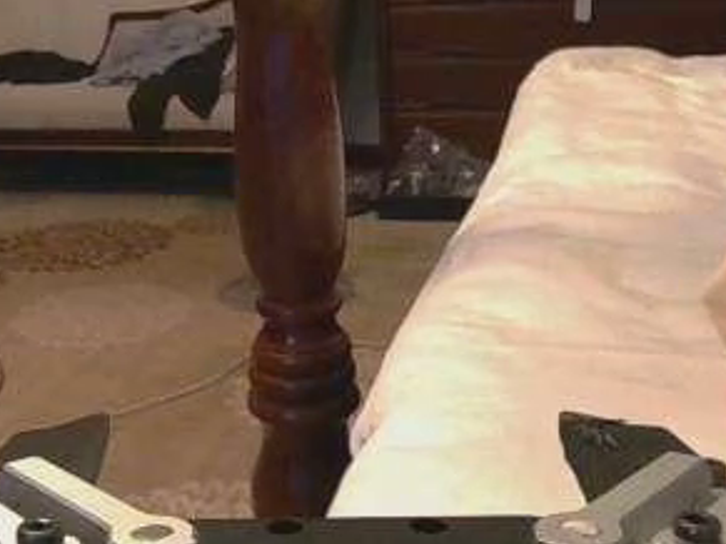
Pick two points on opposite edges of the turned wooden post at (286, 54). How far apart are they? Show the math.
Physical size: about 8.4 cm
Opposite edges: (238, 58), (333, 52)
Apparent size = sqrt((333 - 238)^2 + (58 - 52)^2) = 95 px
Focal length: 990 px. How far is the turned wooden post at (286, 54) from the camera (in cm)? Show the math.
Distance from the camera = focal length * physical size / apparent size = 990 * 8.4 / 95 = 87.5 cm
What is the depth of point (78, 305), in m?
2.541
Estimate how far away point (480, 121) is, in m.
3.364
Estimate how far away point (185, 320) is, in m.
2.387
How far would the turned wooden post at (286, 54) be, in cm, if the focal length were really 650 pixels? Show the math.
Distance from the camera = focal length * physical size / apparent size = 650 * 8.4 / 95 = 57.5 cm
